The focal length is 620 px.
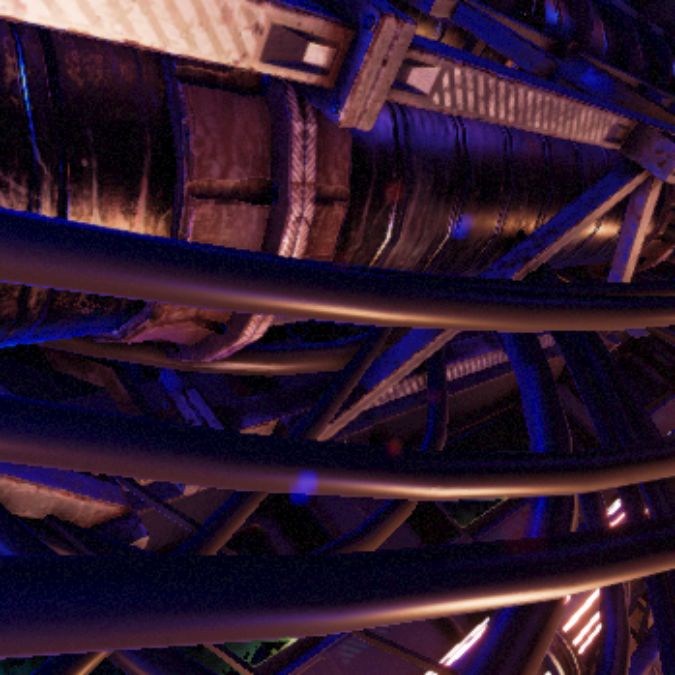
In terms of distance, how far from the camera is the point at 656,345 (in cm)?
1367

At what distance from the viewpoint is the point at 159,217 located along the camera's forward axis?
2.11 metres

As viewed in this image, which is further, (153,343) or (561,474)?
(153,343)

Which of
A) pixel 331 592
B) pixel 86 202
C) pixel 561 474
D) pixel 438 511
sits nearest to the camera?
pixel 331 592

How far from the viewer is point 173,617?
36.8 inches

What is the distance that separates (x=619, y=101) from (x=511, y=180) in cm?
306

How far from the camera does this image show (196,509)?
222 inches

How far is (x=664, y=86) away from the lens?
916 centimetres

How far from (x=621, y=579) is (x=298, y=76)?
1615 mm

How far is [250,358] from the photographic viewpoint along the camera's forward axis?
124 inches

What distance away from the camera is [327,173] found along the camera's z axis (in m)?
2.47

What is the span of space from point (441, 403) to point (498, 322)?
199cm

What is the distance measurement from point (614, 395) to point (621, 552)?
135cm

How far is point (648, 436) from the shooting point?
274 cm

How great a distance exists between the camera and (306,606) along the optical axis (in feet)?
3.34

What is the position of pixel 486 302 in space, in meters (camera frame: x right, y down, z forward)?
(0.43, -0.10, 1.73)

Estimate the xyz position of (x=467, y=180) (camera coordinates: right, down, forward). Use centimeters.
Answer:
(70, -83, 323)

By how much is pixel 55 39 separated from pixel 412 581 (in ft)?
5.71

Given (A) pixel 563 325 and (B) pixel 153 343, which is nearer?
(A) pixel 563 325

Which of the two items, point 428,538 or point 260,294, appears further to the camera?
point 428,538

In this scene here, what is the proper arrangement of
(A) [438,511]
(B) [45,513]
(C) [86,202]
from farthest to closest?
(A) [438,511] → (B) [45,513] → (C) [86,202]

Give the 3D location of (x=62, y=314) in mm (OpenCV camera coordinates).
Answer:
(-896, -78, 2150)

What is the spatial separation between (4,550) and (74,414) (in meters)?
0.84
